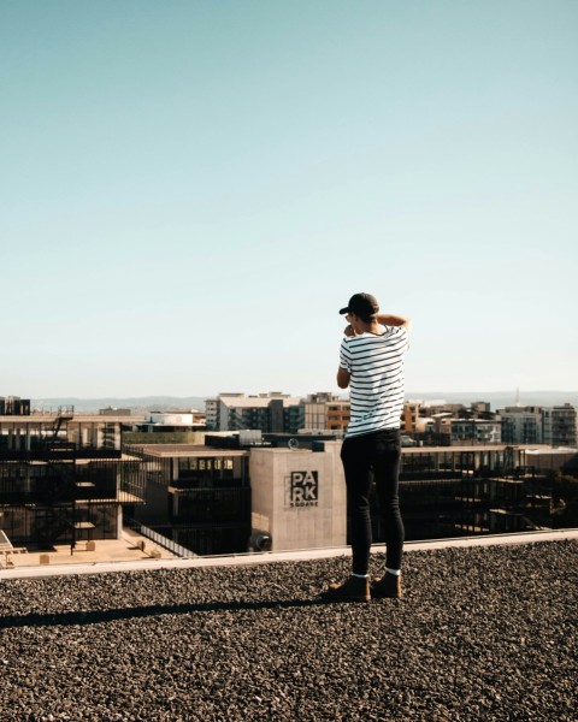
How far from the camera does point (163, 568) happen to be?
7.66 meters

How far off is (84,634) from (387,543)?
2.80 metres

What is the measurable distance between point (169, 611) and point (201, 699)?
176 cm

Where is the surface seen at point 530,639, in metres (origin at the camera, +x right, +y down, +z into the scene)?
(1.77, 2.04, 5.89)

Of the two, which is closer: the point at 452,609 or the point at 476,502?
the point at 452,609

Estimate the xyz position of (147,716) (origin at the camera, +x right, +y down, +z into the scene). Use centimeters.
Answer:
(-76, 190, 430)

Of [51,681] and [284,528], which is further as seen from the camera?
[284,528]

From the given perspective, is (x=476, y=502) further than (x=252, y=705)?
Yes

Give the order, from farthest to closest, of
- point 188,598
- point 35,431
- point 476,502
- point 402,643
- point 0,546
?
point 476,502 → point 35,431 → point 0,546 → point 188,598 → point 402,643

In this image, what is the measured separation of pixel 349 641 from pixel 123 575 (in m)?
2.59

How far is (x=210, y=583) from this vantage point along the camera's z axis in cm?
727

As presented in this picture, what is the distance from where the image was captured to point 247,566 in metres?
8.02

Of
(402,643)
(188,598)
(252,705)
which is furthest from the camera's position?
(188,598)

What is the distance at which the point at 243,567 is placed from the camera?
314 inches

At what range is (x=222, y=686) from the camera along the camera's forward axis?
473cm

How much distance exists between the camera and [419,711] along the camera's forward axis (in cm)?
448

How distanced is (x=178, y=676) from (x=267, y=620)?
1.34 meters

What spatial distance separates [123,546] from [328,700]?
45.5 metres

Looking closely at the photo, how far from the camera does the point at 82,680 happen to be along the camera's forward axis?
4.77 m

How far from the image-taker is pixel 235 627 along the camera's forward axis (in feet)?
19.3

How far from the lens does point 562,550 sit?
9.44m

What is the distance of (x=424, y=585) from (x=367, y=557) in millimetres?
857

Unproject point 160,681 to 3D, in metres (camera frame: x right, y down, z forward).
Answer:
(-0.76, 1.91, 4.78)
